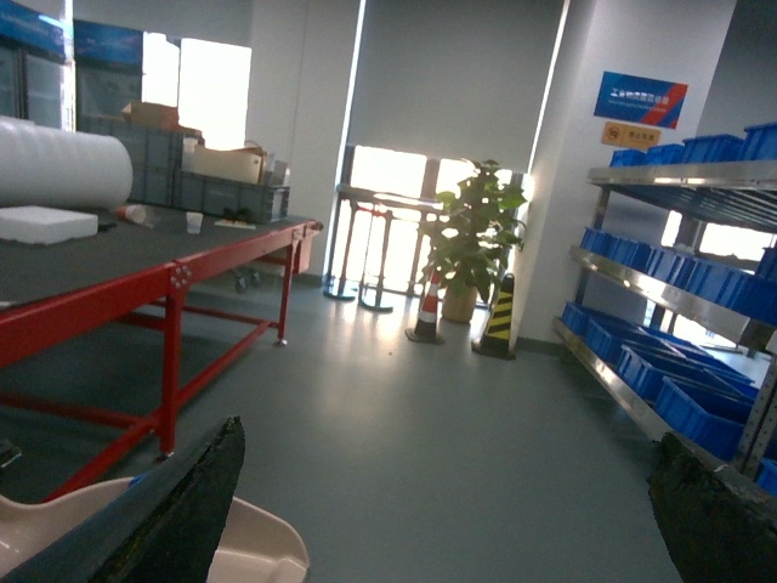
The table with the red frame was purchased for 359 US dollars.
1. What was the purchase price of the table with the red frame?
359 US dollars
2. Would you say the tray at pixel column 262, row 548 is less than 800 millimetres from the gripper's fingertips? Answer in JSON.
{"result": true}
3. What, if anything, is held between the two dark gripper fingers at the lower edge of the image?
Nothing is held between the gripper fingers.
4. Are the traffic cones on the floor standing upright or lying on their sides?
The traffic cones are standing upright.
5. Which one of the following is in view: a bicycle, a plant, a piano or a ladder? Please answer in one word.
Plant
